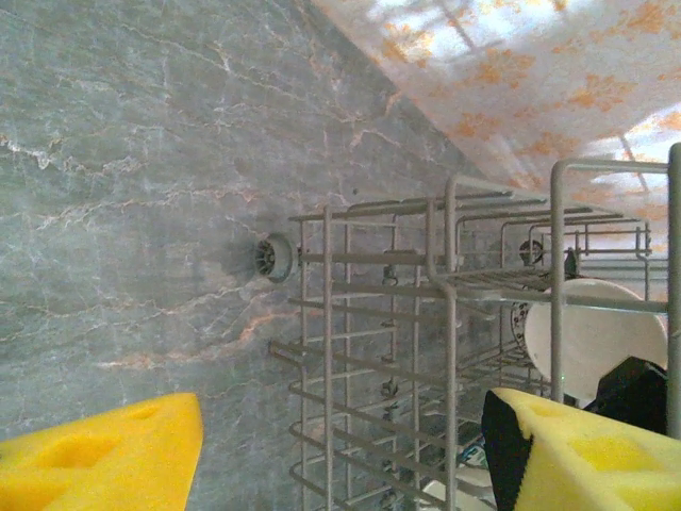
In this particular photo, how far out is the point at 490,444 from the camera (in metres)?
0.089

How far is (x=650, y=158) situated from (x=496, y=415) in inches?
20.50

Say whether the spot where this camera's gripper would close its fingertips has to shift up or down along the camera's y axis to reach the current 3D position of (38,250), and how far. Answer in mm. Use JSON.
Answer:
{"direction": "up", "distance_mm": 38}

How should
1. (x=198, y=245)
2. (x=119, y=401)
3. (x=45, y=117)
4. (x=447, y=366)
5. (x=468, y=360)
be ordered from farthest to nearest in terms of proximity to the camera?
1. (x=468, y=360)
2. (x=198, y=245)
3. (x=119, y=401)
4. (x=45, y=117)
5. (x=447, y=366)

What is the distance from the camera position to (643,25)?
31.5 centimetres

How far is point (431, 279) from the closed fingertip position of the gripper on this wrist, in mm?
110

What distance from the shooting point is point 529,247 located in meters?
0.611

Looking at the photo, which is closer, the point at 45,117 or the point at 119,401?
the point at 45,117

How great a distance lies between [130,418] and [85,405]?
7.49 inches

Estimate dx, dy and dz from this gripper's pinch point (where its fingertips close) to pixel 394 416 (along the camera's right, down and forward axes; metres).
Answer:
(0.058, 0.125, 0.323)

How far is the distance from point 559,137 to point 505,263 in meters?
0.200

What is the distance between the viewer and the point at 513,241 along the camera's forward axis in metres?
0.625

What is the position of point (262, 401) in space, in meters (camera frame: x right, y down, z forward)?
(-0.055, 0.109, 0.312)

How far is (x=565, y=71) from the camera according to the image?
14.75 inches

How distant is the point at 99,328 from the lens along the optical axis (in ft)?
0.774

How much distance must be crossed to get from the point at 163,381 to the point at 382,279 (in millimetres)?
219

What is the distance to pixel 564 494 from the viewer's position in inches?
2.38

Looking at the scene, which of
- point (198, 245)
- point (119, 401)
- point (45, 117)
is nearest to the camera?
point (45, 117)

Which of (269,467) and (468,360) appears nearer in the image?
(269,467)

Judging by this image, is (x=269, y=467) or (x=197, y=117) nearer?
(x=197, y=117)

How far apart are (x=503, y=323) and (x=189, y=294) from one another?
0.474 metres

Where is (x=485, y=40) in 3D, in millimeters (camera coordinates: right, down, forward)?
(131, -187, 360)

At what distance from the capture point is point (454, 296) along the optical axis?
18.6 cm

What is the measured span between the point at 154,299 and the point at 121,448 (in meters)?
0.206

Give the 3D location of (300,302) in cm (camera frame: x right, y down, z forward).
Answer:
(-2.6, 3.5, 31.5)

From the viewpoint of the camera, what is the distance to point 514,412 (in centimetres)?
7.7

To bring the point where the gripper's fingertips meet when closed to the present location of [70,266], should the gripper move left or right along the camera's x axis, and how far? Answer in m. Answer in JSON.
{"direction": "left", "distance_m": 0.145}
